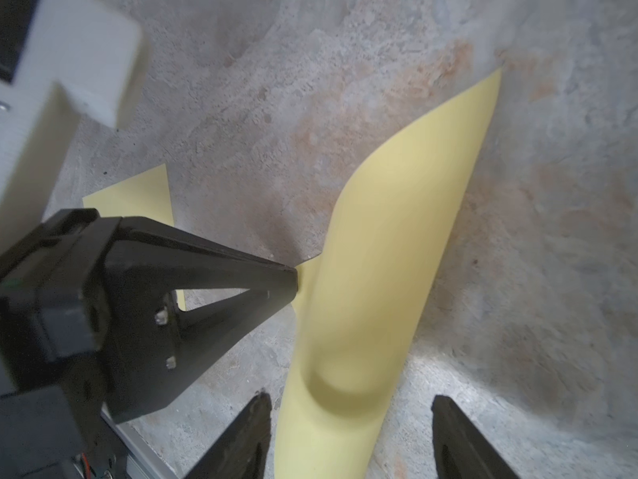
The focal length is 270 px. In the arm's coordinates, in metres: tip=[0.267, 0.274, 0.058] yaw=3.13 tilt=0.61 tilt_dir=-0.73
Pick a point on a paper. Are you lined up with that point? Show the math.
Paper: pixel (139, 196)
Going straight down, the gripper lands at: (394, 354)
Error right in the image ≈ -0.225 m
Error up in the image ≈ 0.083 m
Image right, in the arm's axes = (cos(yaw), sin(yaw)) = (cos(3.13), sin(3.13)) = (-1.000, 0.012)
Image up, in the arm's axes = (-sin(yaw), cos(yaw)) = (-0.012, -1.000)
Move = error right × image right + error up × image up = -0.225 × (-1.000, 0.012) + 0.083 × (-0.012, -1.000) = (0.224, -0.086) m
Target = tip + move = (0.267, 0.274) + (0.224, -0.086) = (0.491, 0.188) m
Length of the move = √(0.224² + (-0.086)²) = 0.240 m
Lined up (within 0.02 m)? 0.240 ≥ 0.02, so no
